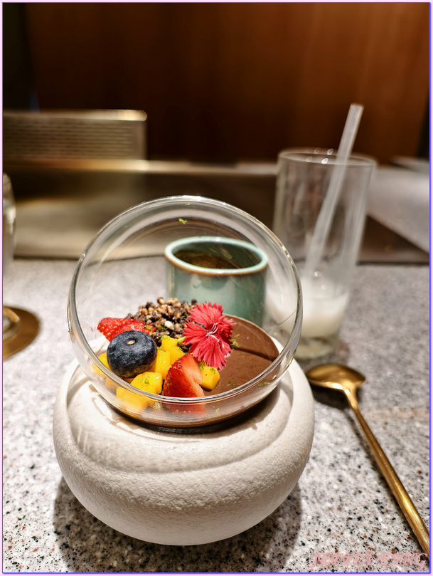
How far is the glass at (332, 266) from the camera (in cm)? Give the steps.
Endpoints: (332, 149), (296, 357)
Physical size ≈ 15.3 cm
Size in pixels = sqrt((332 - 296)^2 + (357 - 149)^2) = 211 px
Focal length ≈ 380 px
Depth = focal length * physical size / size in pixels = 380 * 15.3 / 211 = 27.6 cm
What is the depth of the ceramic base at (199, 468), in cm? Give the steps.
Endpoints: (54, 446), (312, 446)
Physical size ≈ 13.4 cm
Size in pixels = 312 - 54 = 258 px
Depth = focal length * physical size / size in pixels = 380 * 13.4 / 258 = 19.7 cm
